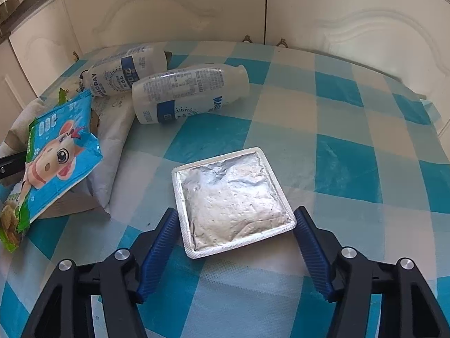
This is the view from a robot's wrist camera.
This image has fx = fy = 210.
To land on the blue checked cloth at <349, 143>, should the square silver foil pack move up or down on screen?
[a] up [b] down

[a] up

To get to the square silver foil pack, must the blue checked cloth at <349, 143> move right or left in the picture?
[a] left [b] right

[a] left

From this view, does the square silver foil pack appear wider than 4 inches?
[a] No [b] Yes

[a] No

